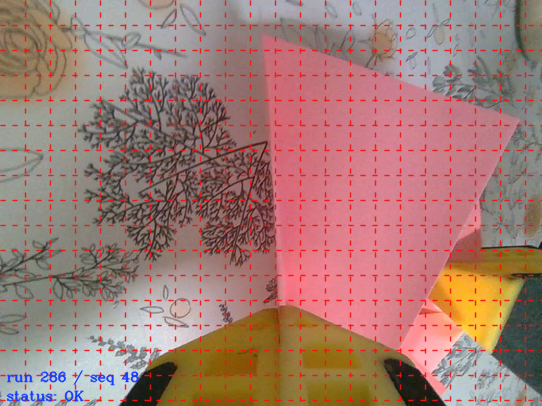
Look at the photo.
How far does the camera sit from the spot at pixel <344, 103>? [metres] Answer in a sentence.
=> It's about 0.111m away.
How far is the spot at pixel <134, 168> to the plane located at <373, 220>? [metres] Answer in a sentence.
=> It's about 0.086m.
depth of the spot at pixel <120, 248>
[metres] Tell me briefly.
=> Around 0.102m.
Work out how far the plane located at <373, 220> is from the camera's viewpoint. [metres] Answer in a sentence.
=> I'd say 0.126m.
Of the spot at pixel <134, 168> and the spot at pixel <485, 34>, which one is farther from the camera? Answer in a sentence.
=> That would be the spot at pixel <485, 34>.
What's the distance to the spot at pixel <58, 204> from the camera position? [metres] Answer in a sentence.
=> That's 0.091m.
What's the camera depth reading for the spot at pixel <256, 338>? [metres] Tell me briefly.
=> Depth: 0.073m.
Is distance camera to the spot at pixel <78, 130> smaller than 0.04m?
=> no
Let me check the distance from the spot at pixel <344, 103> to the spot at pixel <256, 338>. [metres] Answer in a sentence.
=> My estimate is 0.079m.
